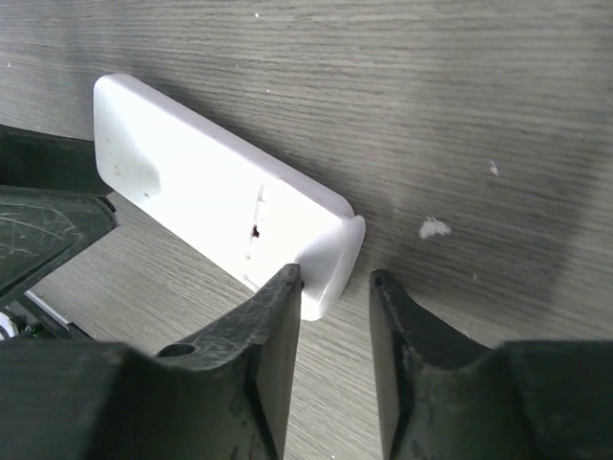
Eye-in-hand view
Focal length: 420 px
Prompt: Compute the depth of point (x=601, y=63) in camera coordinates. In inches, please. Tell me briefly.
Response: The depth of point (x=601, y=63) is 3.5 inches.

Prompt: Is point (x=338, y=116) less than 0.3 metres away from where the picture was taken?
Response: Yes.

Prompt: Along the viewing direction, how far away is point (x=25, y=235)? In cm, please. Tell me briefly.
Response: The z-distance from the camera to point (x=25, y=235) is 15.0 centimetres.

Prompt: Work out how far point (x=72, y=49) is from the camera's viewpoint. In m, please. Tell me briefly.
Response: Looking through the camera, point (x=72, y=49) is about 0.240 metres away.

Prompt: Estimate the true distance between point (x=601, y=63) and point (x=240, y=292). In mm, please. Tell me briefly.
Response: A string stretched from point (x=601, y=63) to point (x=240, y=292) would measure 172 millimetres.

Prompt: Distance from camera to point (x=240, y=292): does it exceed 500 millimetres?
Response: No.

